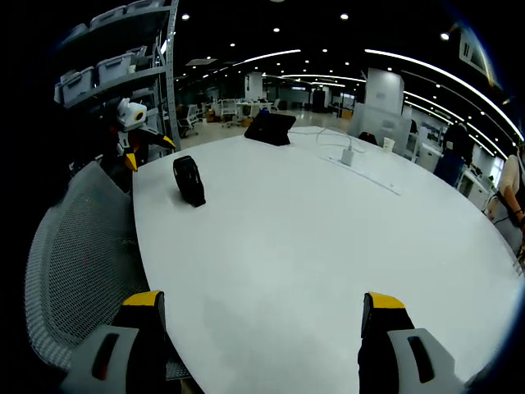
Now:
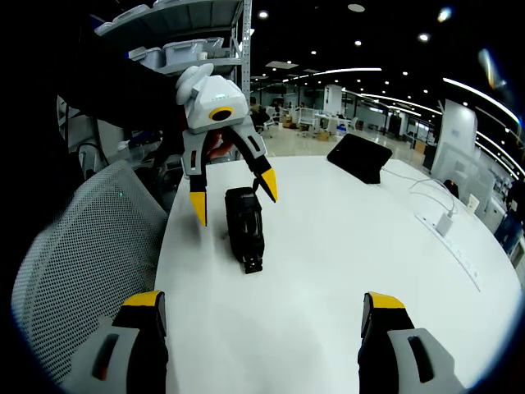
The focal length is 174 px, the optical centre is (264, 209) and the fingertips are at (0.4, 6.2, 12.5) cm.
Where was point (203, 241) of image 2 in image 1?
[163, 202]
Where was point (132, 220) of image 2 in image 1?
[108, 204]
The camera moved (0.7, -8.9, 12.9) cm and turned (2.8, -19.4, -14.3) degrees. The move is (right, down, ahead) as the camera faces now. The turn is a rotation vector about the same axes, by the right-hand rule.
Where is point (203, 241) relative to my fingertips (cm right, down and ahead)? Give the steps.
Match in image 1: (163, 202)
Lens distortion: too large to triangulate
Depth ≈ 26.9 cm
Right of the camera ≈ -9.8 cm
Down from the camera ≈ 5.3 cm
From the fingertips = (right, down, depth) - fingertips = (-9.8, 5.3, 26.9) - (0.4, 6.2, 12.5) = (-10.2, -0.9, 14.4) cm
Between the fingers? no
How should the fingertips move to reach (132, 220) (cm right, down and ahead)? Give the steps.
Match in image 1: (108, 204)
Lens distortion: too large to triangulate
Depth ≈ 24.2 cm
Right of the camera ≈ -23.1 cm
Down from the camera ≈ 2.0 cm
From the fingertips = (right, down, depth) - fingertips = (-23.1, 2.0, 24.2) - (0.4, 6.2, 12.5) = (-23.5, -4.2, 11.7) cm
Between the fingers? no
